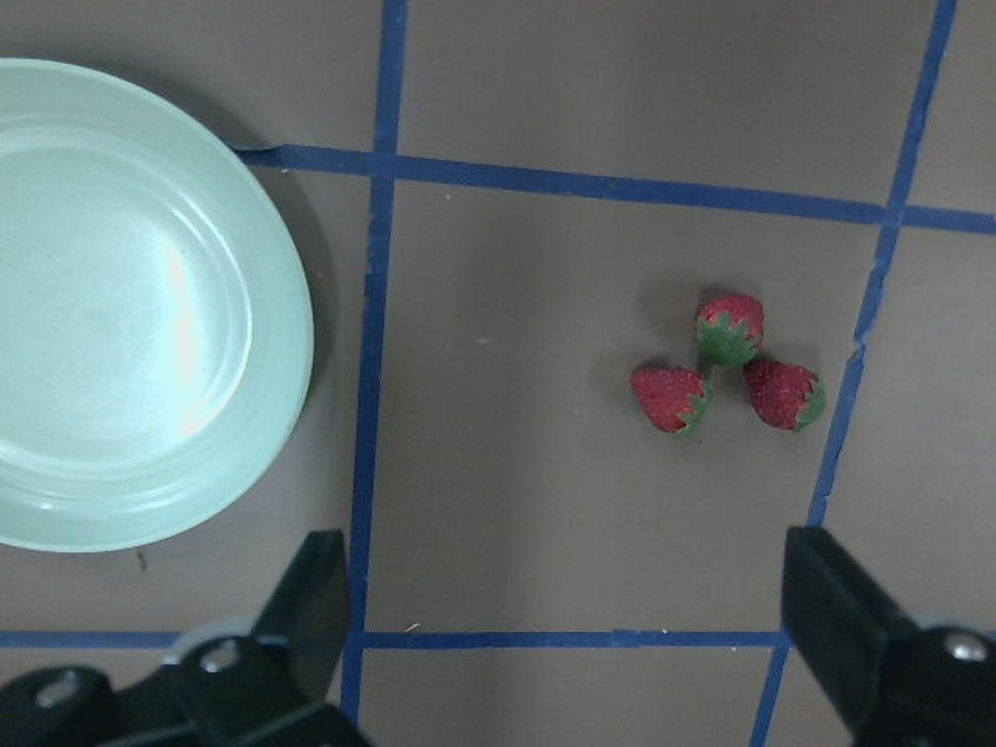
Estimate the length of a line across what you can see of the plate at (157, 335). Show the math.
Actual size ≈ 18.2 cm
Edges: (156, 97), (156, 539)
Apparent size = 539 - 97 = 442 px
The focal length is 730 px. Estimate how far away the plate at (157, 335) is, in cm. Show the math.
Depth = focal length * actual size / apparent size = 730 * 18.2 / 442 = 30.1 cm
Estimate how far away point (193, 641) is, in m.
0.364
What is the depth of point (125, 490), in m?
0.321
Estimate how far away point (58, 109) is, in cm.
27.2
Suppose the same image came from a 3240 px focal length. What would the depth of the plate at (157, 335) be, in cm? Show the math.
Depth = focal length * actual size / apparent size = 3240 * 18.2 / 442 = 133.4 cm
